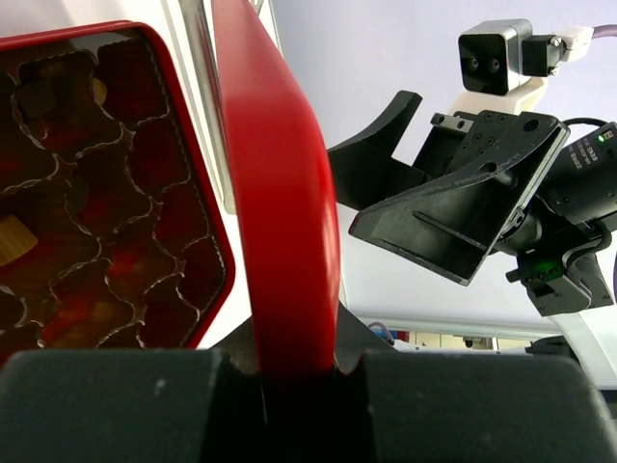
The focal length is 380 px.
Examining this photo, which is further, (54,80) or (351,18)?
(351,18)

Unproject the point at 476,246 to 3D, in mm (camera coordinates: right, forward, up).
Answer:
(95, 213, -7)

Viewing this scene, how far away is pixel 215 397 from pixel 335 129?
2.275 feet

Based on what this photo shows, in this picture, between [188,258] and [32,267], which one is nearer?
[32,267]

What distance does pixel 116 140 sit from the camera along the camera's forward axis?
19.2 centimetres

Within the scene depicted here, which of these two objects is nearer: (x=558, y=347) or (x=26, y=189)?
(x=26, y=189)

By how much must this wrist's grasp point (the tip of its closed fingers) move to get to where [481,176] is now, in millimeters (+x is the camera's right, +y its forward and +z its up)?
(94, 49, 49)

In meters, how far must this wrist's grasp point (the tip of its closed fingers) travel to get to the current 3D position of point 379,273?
0.78

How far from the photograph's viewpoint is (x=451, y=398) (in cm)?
3.1

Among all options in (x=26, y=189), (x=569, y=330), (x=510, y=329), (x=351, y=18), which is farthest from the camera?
(x=510, y=329)

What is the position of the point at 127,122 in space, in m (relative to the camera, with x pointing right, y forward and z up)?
(-0.103, 0.214, 0.063)

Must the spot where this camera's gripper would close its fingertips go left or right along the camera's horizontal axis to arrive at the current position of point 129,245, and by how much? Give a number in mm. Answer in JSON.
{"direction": "left", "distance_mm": 98}

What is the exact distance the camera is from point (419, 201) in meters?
0.20

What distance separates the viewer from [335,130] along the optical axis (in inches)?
27.31

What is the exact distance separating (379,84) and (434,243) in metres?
0.48

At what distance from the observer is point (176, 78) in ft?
0.73

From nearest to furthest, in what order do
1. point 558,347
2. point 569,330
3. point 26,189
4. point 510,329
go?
point 26,189 → point 569,330 → point 558,347 → point 510,329

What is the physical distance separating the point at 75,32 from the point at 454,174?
19.0cm

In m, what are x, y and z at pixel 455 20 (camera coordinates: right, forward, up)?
(0.211, 0.541, 0.308)

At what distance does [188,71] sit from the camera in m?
0.33

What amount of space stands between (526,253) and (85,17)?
36.4 centimetres

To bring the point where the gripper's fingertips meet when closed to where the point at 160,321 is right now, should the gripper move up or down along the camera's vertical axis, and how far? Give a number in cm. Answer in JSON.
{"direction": "down", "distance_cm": 3.9}

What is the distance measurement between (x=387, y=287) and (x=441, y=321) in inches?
6.25

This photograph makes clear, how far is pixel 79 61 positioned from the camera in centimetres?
17.3

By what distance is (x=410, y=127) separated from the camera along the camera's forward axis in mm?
657

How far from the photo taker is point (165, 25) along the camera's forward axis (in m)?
0.30

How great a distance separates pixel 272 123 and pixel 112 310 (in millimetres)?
187
